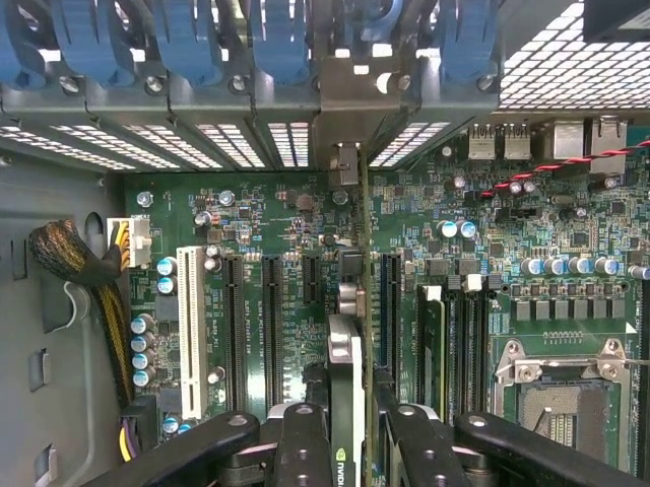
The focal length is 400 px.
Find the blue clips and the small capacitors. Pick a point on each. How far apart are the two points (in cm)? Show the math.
Blue clips: at (278, 41), depth ≈ 8.5 cm
Small capacitors: at (166, 264), depth ≈ 20.0 cm
Difference in the image plane ≈ 8.7 cm
Depth difference = 20.0 − 8.5 = 11.5 cm
Straight-line distance = √(difference in the image plane² + depth difference²) = √(8.7² + 11.5²) = 14.4 cm
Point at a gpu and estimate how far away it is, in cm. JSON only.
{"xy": [346, 406], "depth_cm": 13.2}
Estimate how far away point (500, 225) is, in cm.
21.2
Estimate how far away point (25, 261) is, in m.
0.143
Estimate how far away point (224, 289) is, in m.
0.208
